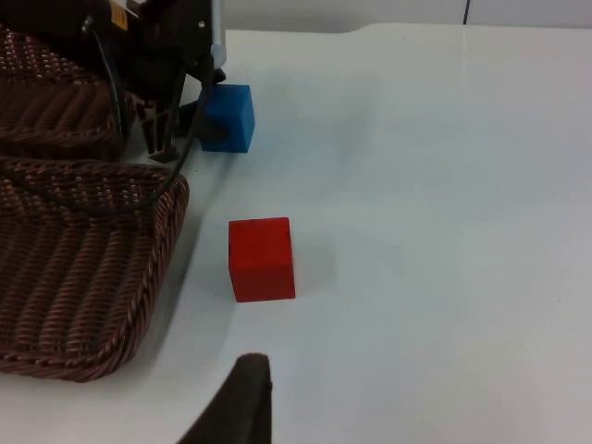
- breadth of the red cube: 49 mm.
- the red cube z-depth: 433 mm.
